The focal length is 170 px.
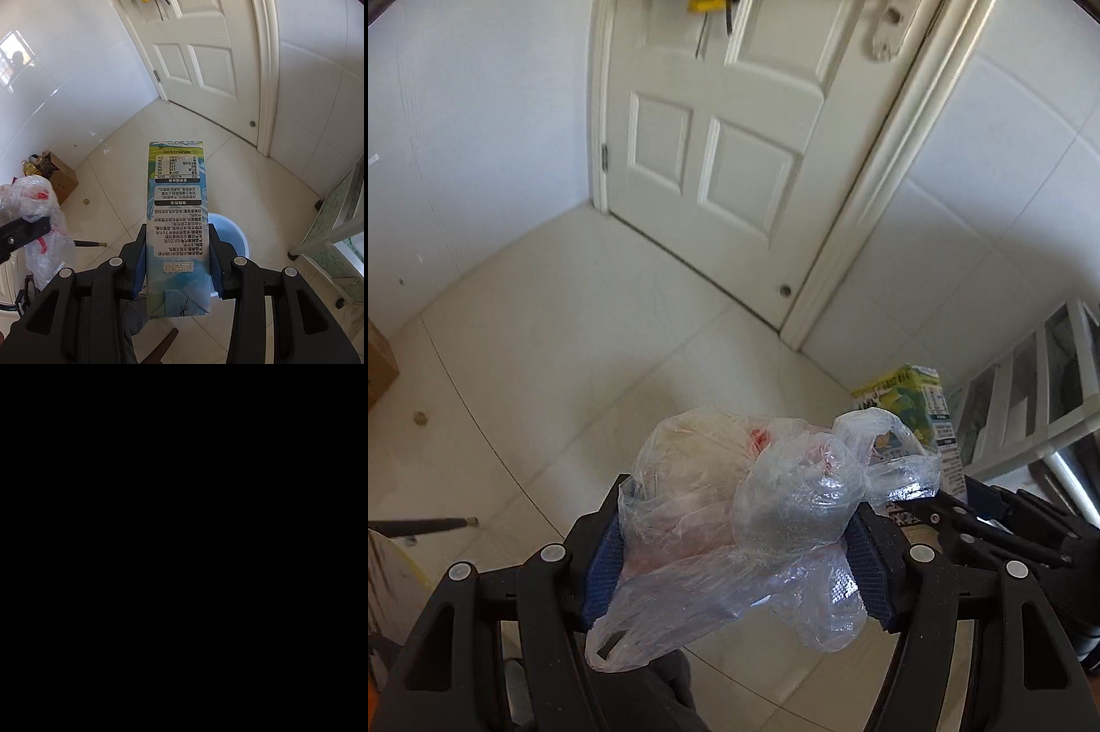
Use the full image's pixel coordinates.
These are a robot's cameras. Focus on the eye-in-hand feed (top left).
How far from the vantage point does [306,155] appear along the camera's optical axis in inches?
22.47

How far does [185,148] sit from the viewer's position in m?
0.122

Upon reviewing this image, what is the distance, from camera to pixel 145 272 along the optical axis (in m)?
0.085

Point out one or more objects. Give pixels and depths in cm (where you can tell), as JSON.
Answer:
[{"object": "blue bin", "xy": [232, 232]}, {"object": "milk carton", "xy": [176, 224], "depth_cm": 10.1}]

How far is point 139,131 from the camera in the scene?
1.172 meters

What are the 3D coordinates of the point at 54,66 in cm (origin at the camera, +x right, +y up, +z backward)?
(-76.5, 71.5, -64.8)

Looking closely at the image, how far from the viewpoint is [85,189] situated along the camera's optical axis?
1.054 meters

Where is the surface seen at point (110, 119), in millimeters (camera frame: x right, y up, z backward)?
(-542, 479, -1179)

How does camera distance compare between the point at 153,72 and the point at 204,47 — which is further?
the point at 153,72

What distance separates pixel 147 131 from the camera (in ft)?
3.765

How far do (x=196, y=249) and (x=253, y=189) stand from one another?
0.747 m

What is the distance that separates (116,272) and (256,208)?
0.750 m

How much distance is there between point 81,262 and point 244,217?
91.8 cm

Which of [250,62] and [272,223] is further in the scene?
[272,223]

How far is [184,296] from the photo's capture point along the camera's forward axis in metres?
0.084

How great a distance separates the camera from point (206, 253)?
0.095 metres

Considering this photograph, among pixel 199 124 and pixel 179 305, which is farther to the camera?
pixel 199 124

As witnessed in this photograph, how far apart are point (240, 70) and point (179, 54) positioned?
0.371m
